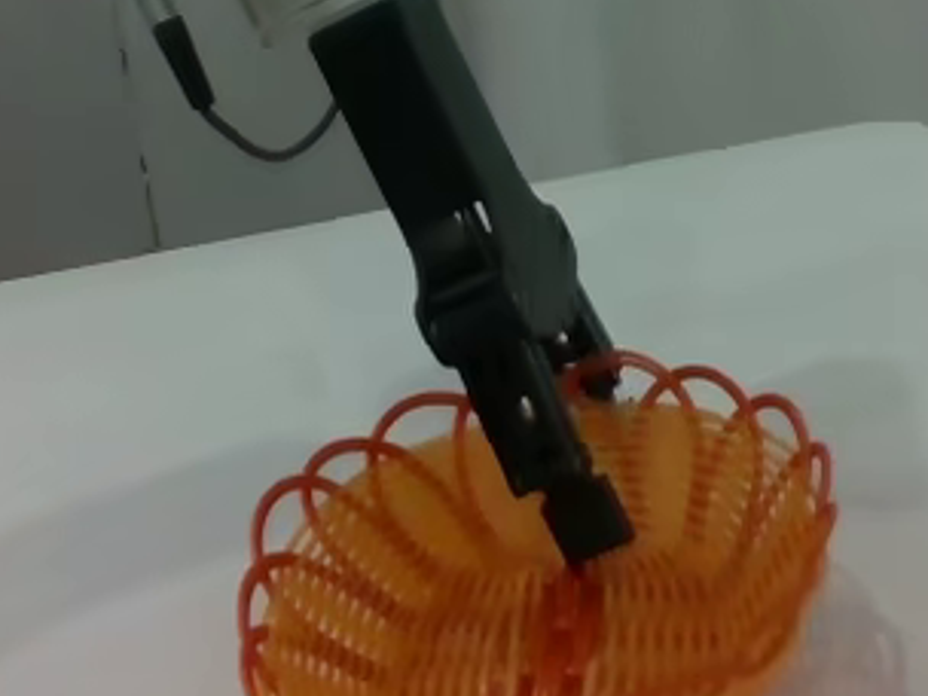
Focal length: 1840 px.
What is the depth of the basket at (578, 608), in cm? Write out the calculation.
Actual span ≈ 13.9 cm
Endpoints: (246, 677), (826, 557)
Span in pixels = √((826 - 246)² + (677 - 557)²) = 592 px
Depth = focal length · actual span / span in pixels = 1840 · 13.9 / 592 = 43.2 cm
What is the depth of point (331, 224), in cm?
81.7
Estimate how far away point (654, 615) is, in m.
0.468
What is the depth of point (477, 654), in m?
0.469
